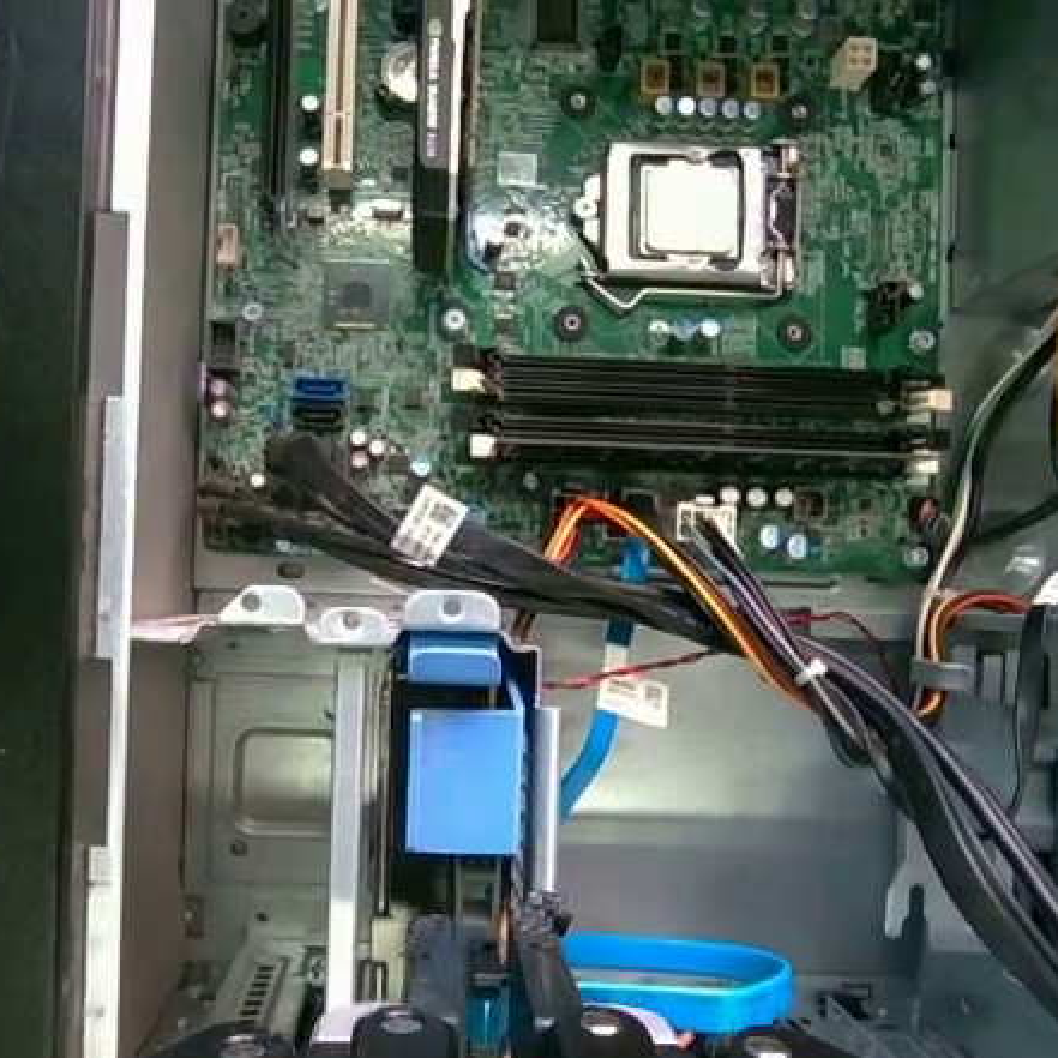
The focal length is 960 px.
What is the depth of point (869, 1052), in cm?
28.4
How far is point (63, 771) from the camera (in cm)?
15.5
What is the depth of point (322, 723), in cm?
32.5
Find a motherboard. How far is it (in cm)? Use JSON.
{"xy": [548, 253], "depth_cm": 31.3}
